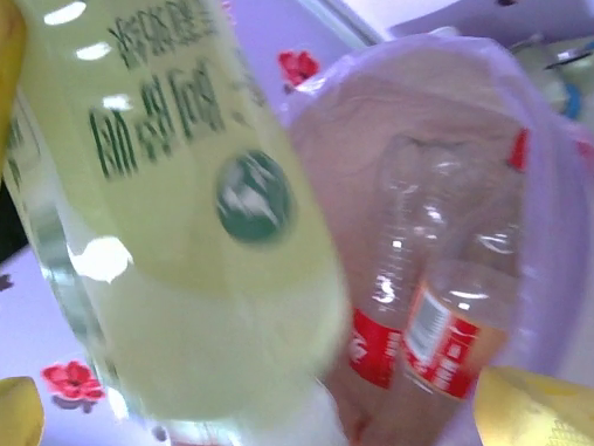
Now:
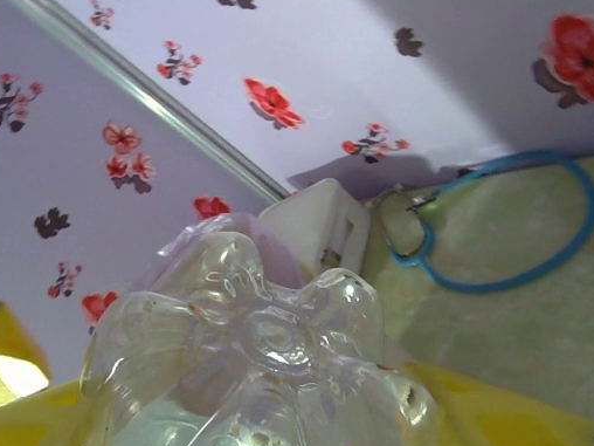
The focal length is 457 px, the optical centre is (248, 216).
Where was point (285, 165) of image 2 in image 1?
[389, 11]
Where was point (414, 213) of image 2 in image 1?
[556, 73]
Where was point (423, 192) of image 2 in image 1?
[575, 45]
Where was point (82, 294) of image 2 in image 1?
hidden
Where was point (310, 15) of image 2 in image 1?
out of view
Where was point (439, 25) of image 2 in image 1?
out of view
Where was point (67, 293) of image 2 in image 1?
hidden
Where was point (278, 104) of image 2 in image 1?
out of view
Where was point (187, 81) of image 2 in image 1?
out of view
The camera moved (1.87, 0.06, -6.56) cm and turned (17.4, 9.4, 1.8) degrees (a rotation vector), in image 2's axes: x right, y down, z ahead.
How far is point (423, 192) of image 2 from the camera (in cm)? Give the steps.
In image 1: (575, 45)
Lens distortion: small
With the camera's turn undone = (575, 45) rotated by (-17.4, -9.4, -1.8) degrees = (455, 192)
Shift in x = 455 − 423 = 32 px
Pixels from centre = 455 − 248 = 207 px
Depth = (focal length × move right − pixels from centre × move ahead) / shift = (457 × 1.87 − 207 × (-6.56)) / 32 = (854.59 − (-1357.92)) / 32 = 2212.51 / 32 = 69.1 cm
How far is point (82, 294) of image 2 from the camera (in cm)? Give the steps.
In image 1: hidden, so can't triangulate
Depth by eye ≈ 78.1 cm
